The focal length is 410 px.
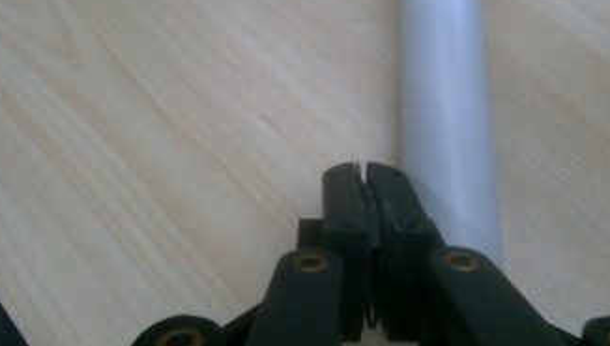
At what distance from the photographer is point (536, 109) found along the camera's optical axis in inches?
5.13

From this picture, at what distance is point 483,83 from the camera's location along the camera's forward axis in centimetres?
12.4

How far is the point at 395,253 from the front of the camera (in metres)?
0.075

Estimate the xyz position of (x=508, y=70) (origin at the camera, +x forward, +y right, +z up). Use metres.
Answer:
(0.135, 0.069, 0.035)

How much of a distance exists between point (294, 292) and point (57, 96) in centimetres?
12.6

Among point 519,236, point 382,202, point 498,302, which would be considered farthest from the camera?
point 519,236

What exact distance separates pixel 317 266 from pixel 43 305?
0.098 m

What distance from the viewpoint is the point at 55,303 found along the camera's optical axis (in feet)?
0.407

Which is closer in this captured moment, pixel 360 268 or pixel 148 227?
pixel 360 268

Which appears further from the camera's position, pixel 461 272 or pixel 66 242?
pixel 66 242

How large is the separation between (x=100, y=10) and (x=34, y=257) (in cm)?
9.2

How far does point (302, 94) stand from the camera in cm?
13.8

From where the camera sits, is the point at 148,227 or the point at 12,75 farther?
the point at 12,75

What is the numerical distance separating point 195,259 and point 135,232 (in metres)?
0.021

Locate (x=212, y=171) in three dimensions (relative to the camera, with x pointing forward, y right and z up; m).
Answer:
(0.132, -0.030, 0.001)

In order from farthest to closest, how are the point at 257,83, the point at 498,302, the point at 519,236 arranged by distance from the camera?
the point at 257,83 → the point at 519,236 → the point at 498,302

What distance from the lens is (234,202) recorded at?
12.9 centimetres

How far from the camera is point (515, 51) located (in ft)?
0.450

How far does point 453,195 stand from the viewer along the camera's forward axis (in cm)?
9.3

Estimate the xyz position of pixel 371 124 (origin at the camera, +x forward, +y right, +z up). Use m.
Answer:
(0.133, 0.022, 0.016)

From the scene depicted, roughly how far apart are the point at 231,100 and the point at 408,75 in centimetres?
6.0

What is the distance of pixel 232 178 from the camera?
131 millimetres
